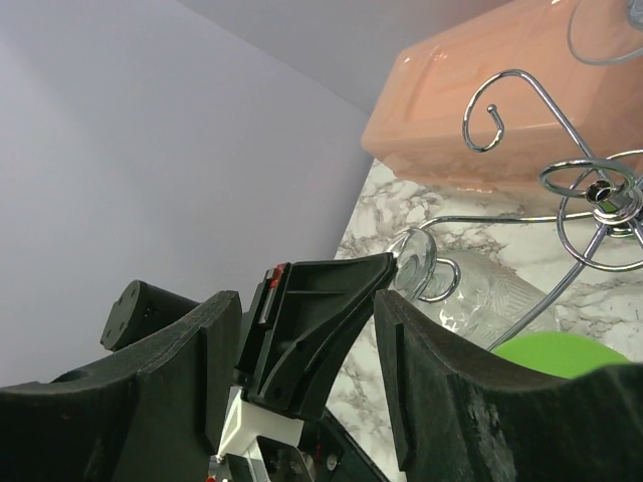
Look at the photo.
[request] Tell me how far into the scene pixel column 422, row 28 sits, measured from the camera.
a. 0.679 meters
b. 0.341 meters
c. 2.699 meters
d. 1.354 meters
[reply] a
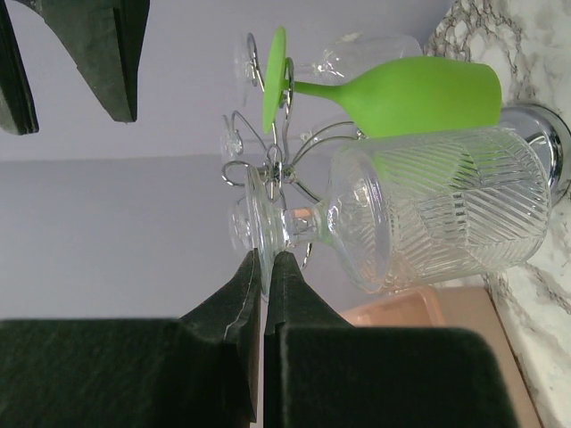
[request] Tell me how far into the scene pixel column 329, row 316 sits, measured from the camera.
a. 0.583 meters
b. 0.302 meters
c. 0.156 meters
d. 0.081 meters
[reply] d
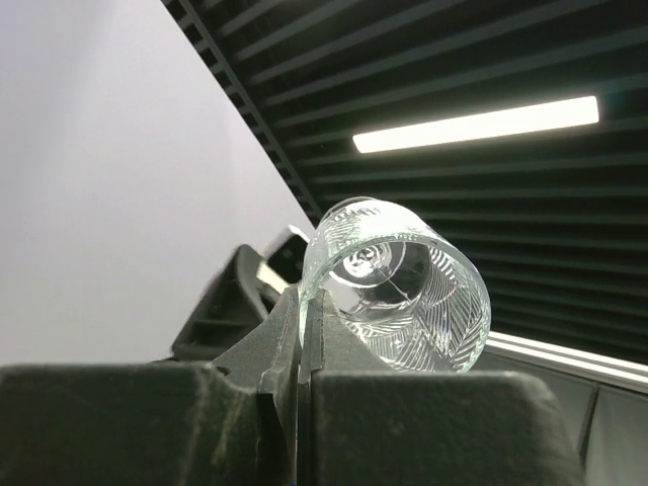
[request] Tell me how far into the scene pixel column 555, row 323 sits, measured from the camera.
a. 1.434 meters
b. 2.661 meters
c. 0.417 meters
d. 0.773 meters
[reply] b
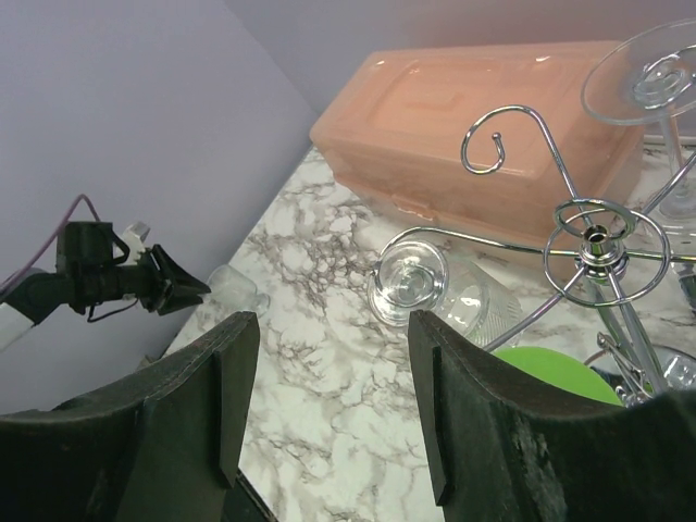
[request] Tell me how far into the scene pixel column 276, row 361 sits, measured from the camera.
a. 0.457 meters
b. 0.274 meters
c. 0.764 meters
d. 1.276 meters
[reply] c
